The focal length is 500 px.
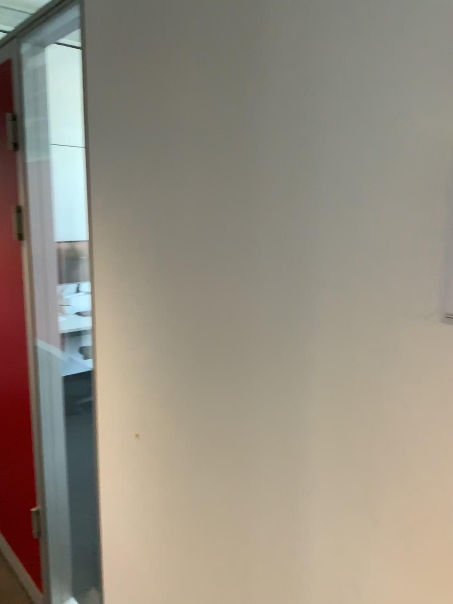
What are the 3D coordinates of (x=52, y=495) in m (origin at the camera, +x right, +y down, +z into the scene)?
(-0.65, 0.75, 1.89)

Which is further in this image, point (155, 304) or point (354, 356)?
point (155, 304)

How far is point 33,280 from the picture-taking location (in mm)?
1818

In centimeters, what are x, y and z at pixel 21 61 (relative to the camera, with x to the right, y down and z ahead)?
(-70, -80, 172)

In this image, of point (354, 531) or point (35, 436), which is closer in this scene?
point (354, 531)

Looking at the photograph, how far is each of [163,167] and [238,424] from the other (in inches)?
21.8

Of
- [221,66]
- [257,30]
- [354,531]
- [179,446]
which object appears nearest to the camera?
[354,531]

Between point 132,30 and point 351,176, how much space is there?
0.70 meters

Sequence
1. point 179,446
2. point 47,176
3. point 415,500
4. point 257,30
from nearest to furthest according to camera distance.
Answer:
point 415,500 < point 257,30 < point 179,446 < point 47,176

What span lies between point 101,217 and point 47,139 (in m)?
0.60

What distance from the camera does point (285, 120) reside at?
80 centimetres

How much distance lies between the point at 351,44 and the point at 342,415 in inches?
21.1

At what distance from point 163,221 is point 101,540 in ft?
3.40

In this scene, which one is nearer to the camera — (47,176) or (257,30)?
(257,30)

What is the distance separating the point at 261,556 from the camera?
0.97m

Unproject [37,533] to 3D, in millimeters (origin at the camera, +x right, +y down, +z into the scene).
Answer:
(-756, 958, 2031)

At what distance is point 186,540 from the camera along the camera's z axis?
1.17 meters

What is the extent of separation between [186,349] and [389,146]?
0.59m

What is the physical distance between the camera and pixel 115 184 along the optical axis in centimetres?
123

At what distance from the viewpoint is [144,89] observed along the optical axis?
43.5 inches

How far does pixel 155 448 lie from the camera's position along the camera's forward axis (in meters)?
1.22

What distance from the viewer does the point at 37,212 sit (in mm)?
1766

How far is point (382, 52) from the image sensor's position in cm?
67
